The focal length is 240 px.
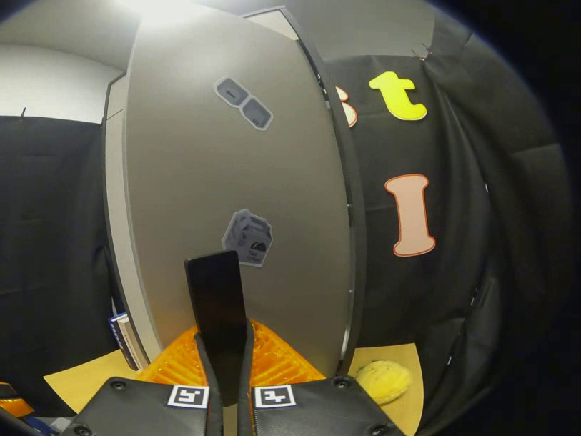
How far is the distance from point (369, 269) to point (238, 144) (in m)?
0.247

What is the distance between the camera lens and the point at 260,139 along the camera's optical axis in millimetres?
157

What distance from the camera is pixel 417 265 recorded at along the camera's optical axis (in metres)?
0.287

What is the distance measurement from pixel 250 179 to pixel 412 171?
25.1 centimetres

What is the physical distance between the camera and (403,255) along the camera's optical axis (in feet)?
0.952

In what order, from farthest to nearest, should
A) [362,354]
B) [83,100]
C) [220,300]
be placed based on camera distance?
[83,100], [362,354], [220,300]

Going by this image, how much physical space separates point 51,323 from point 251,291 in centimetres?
127.9

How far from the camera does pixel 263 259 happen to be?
0.157 metres

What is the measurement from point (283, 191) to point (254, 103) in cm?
8.0

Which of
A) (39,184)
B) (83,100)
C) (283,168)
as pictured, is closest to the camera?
(283,168)

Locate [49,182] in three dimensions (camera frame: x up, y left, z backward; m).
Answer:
(0.236, 1.194, -0.670)

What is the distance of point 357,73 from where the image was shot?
0.309m

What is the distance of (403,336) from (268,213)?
0.318m

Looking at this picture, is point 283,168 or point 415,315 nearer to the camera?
point 283,168

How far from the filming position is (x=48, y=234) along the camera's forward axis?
646 mm

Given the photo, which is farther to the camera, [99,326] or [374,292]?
[99,326]

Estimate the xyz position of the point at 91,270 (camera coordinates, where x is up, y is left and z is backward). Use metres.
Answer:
(-0.327, 1.051, -0.866)

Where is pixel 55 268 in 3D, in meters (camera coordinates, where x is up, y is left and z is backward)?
(-0.282, 1.121, -0.650)

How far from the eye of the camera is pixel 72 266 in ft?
2.471

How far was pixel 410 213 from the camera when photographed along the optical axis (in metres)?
0.290

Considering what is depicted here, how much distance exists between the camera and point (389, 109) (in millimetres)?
298

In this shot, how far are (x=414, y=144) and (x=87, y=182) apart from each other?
4.725 feet

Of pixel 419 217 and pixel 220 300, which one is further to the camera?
pixel 419 217
